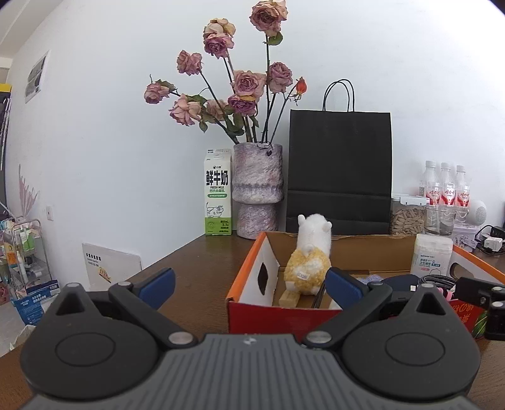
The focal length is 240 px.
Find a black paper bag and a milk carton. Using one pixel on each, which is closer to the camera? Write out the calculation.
Black paper bag: pixel (339, 174), depth ≈ 51.3 cm
Milk carton: pixel (218, 160), depth ≈ 60.5 cm
Comparison: 51.3 < 60.5
Answer: black paper bag
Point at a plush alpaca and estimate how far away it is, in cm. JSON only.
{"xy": [307, 266], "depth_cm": 25.0}
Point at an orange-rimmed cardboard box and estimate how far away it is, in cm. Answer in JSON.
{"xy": [256, 289], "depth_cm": 24.5}
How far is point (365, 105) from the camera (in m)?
0.558
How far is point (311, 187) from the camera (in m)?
0.534
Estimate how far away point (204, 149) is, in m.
0.706
